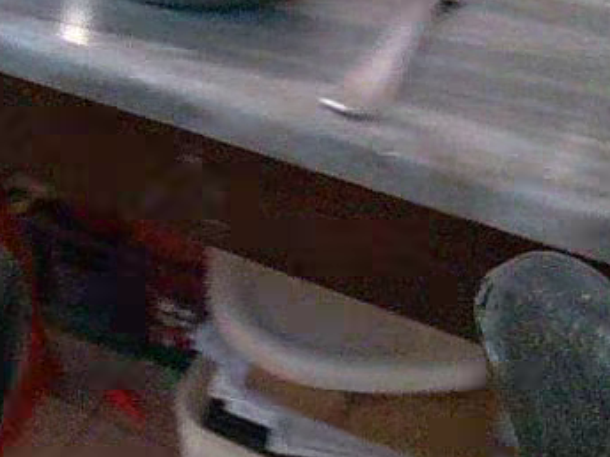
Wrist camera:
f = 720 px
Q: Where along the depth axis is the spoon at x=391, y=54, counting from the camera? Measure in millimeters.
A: The spoon at x=391, y=54 sits about 305 mm away.
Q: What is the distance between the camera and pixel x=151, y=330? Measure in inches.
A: Maybe 38.3 in.
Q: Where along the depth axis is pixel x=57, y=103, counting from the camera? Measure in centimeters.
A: Somewhere near 28.2 cm.
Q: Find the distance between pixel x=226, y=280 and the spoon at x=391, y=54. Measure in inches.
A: About 19.1 in.
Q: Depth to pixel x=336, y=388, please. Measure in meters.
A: Close to 0.715 m.
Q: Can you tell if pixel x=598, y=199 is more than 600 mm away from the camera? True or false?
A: False.
